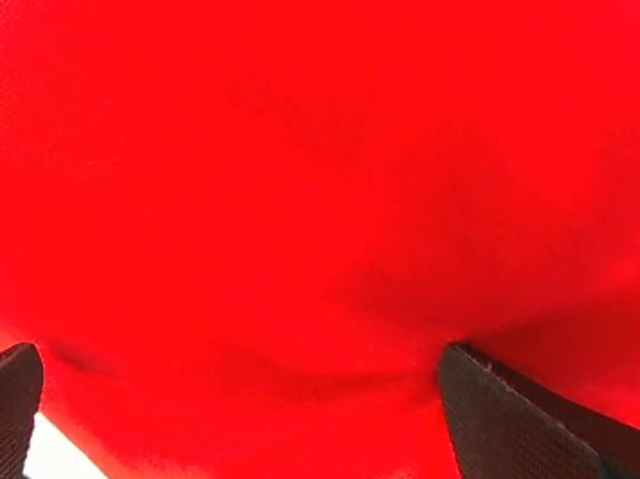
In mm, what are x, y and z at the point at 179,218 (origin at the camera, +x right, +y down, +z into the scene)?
(-27, -4, 135)

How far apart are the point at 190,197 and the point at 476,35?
0.188ft

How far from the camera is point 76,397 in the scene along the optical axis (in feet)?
0.529

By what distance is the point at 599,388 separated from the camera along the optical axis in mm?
145

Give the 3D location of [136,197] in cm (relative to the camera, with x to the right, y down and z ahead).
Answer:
(-3.5, -0.8, 13.3)

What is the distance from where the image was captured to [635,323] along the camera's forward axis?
5.42 inches

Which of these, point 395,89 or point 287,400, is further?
point 287,400

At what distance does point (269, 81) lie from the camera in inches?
4.69

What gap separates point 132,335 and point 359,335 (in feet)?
0.160

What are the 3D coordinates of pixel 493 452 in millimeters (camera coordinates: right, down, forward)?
(29, 36, 122)

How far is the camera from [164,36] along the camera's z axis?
0.378 feet

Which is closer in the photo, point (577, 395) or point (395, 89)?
point (395, 89)

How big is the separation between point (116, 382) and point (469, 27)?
105 millimetres

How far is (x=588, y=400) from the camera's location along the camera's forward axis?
0.147 metres

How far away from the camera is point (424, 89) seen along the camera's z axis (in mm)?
118

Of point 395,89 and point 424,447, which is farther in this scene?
point 424,447

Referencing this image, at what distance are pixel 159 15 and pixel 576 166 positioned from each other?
0.239ft

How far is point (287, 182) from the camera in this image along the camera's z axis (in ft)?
0.427

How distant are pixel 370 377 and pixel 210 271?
0.041 metres

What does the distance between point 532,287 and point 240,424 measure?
7.0 centimetres

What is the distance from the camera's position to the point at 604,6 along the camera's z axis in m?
0.107
